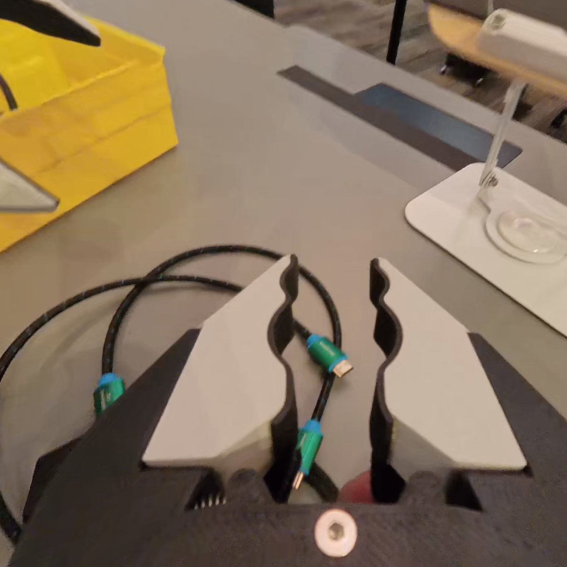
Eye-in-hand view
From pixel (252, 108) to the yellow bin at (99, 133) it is 22.6 centimeters.
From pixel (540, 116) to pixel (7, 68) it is 233.7 centimeters.
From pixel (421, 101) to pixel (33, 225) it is 52.9 centimeters.
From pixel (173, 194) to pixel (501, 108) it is 221.8 centimeters.
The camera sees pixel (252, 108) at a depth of 51.6 centimeters.
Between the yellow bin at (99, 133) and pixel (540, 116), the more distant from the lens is pixel (540, 116).
